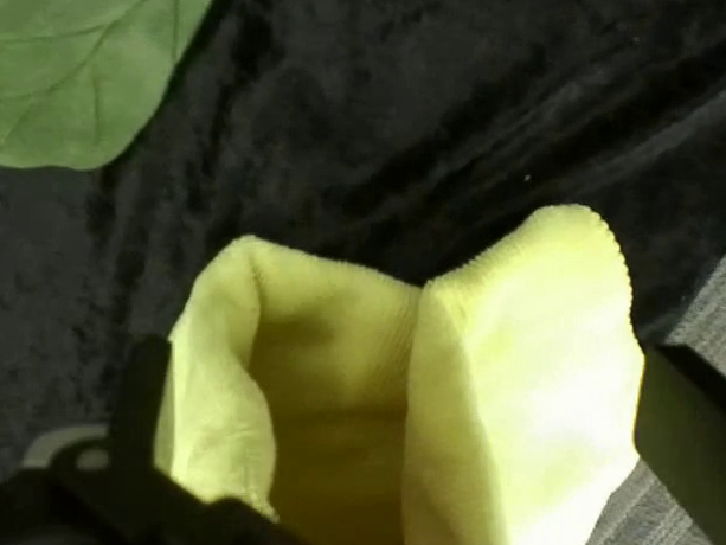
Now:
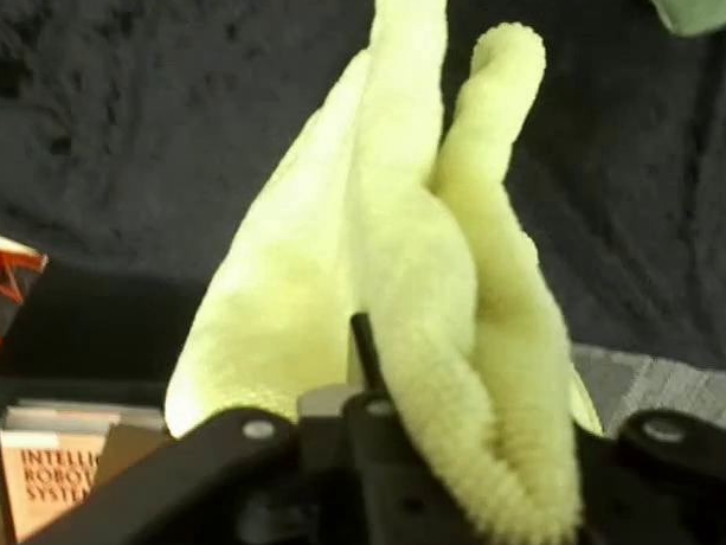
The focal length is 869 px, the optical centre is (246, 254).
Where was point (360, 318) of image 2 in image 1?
moved
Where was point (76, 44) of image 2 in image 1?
out of view
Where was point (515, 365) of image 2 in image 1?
moved
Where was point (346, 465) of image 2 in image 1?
on the gripper
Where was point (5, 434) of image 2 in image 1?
out of view
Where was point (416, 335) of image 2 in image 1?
moved
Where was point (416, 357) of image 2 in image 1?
moved
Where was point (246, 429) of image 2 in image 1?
on the gripper
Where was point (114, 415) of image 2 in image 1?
out of view
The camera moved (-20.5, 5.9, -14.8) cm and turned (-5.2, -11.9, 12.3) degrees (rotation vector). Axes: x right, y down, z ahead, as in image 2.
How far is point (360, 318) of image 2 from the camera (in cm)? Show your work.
Same point in image 1: it moved, so can't triangulate
Depth by eye ≈ 14.5 cm
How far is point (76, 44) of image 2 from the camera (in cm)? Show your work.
Same point in image 1: out of view, so can't triangulate
Depth by eye ≈ 40.8 cm
